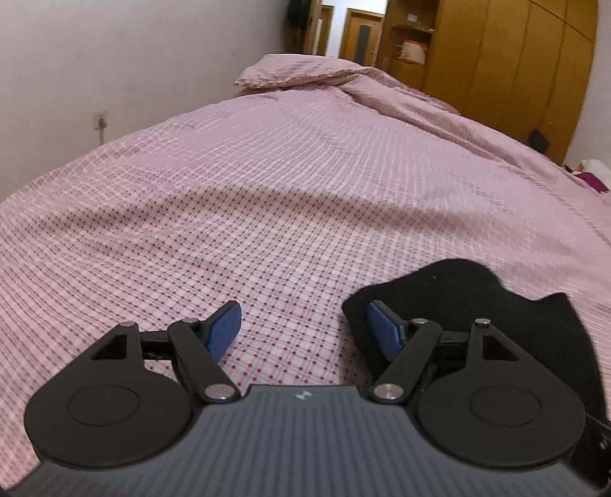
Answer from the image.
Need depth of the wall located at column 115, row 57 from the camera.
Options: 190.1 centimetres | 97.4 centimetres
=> 97.4 centimetres
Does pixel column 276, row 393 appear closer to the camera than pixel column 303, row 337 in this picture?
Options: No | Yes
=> Yes
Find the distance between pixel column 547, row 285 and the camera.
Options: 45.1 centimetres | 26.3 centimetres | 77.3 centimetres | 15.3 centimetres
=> 26.3 centimetres
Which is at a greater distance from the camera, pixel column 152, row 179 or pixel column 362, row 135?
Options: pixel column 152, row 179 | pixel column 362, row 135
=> pixel column 362, row 135
